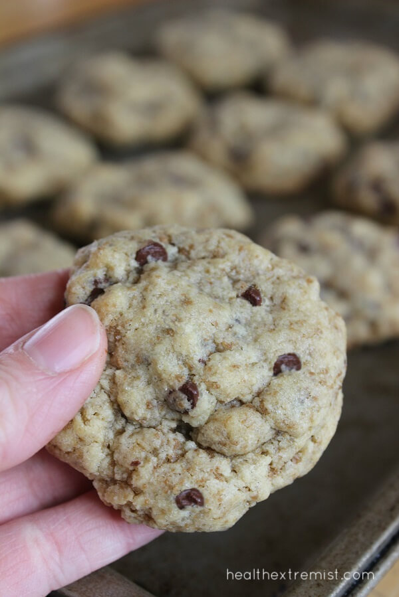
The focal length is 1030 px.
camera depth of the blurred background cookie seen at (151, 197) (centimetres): 34.0
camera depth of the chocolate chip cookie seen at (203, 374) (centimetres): 20.6
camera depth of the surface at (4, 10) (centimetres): 45.5
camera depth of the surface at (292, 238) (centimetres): 31.8
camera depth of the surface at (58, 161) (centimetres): 37.3
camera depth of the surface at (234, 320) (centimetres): 21.4
